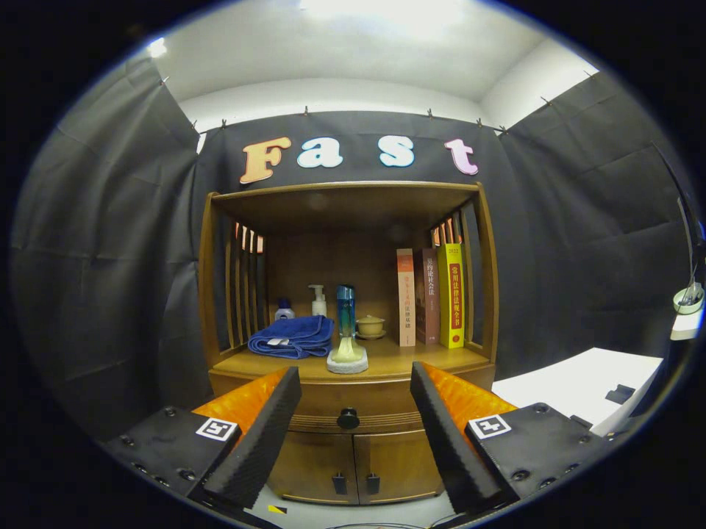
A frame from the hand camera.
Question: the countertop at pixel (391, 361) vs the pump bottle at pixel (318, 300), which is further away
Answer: The pump bottle.

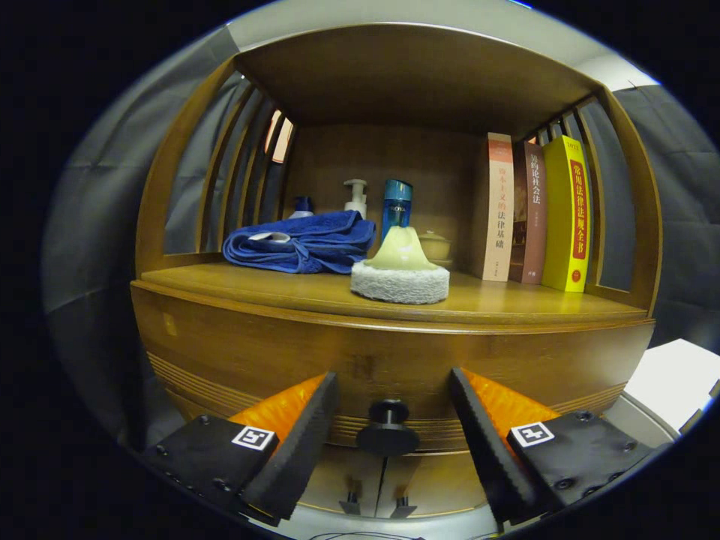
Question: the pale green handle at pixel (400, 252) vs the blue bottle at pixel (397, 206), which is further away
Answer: The blue bottle.

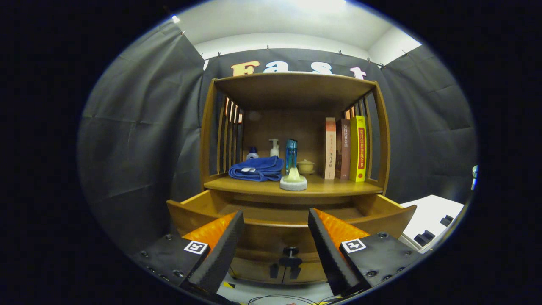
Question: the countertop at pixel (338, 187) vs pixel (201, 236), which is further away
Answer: The countertop at pixel (338, 187).

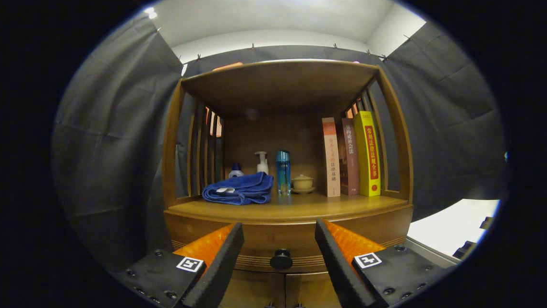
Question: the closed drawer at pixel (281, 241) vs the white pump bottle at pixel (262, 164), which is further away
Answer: The white pump bottle.

